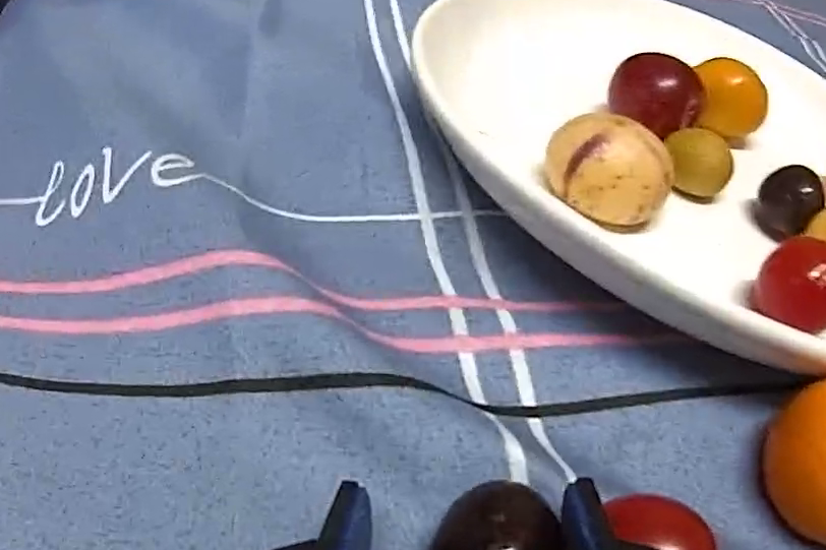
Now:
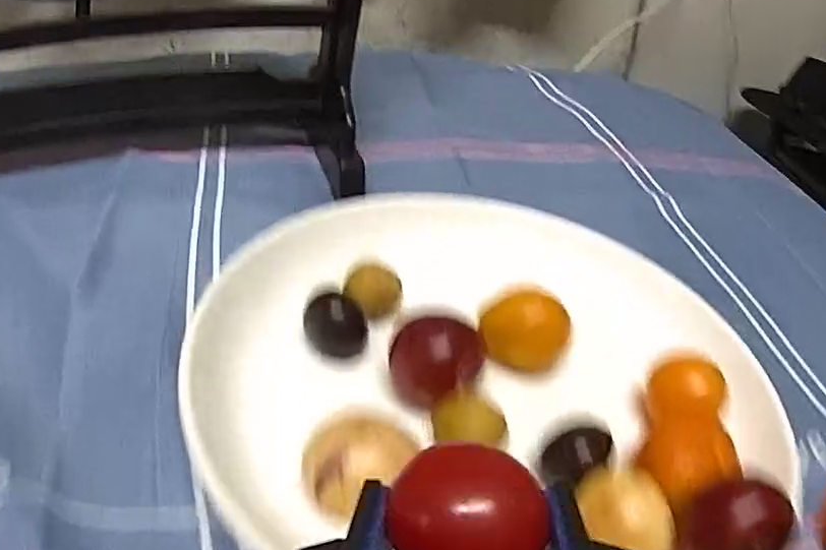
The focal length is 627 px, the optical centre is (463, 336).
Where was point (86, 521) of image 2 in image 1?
[287, 220]
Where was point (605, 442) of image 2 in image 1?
[818, 187]
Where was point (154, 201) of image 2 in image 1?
out of view
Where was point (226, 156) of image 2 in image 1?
out of view
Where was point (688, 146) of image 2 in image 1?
[819, 11]
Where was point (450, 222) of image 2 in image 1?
[634, 12]
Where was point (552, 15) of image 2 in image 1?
out of view
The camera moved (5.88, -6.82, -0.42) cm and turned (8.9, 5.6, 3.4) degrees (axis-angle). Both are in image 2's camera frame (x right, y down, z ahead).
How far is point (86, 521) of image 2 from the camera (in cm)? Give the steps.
Same point in image 1: (287, 220)
Lens distortion: too large to triangulate
Depth by eye ≈ 18.4 cm
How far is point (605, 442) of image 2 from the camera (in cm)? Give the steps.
Same point in image 1: (818, 187)
Lens distortion: too large to triangulate
Depth by eye ≈ 22.4 cm
